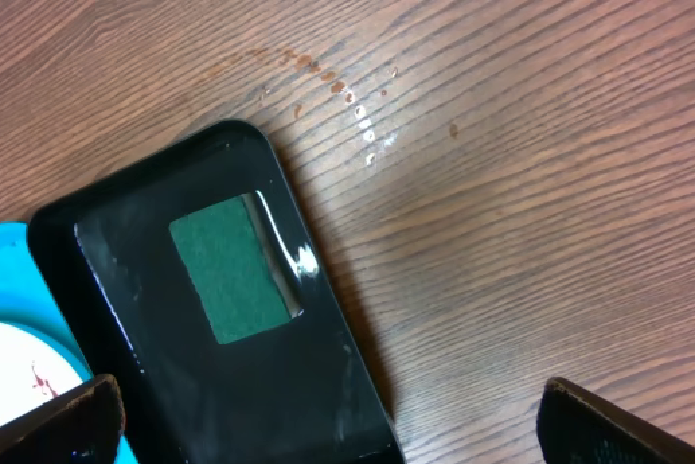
Query: What is the depth value of the green sponge at pixel (214,234) in centimeters? Leave out the unit.
Result: 28.5
Query: real length of the green sponge at pixel (214,234) in centimeters? Leave out the unit.
Result: 8.9
